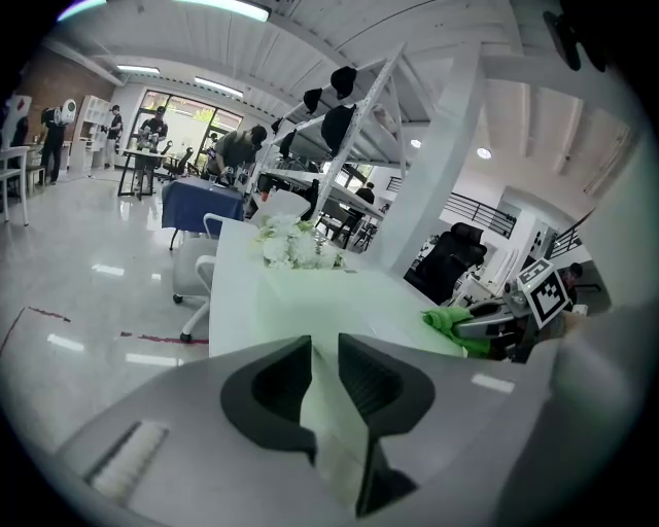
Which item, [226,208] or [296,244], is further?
[226,208]

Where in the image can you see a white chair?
(197,279)

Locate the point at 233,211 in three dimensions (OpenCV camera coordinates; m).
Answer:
(-0.817, -0.435, 1.245)

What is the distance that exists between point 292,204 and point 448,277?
1297 mm

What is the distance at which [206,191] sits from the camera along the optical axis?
1.053 meters

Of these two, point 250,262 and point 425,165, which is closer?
point 250,262

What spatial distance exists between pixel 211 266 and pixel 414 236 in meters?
0.961

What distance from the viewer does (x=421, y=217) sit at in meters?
0.730

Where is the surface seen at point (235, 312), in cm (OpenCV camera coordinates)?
(-10.3, 6.1, 16.0)

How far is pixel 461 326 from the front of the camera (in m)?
0.187

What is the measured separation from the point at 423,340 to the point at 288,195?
2.904 ft

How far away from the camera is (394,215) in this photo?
2.754ft

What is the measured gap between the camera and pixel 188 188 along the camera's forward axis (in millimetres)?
963

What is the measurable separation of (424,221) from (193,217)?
1.737 metres

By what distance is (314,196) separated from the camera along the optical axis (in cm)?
67.7

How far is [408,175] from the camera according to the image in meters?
0.792

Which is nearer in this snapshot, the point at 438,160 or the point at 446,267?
the point at 438,160

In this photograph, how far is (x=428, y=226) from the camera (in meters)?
0.812
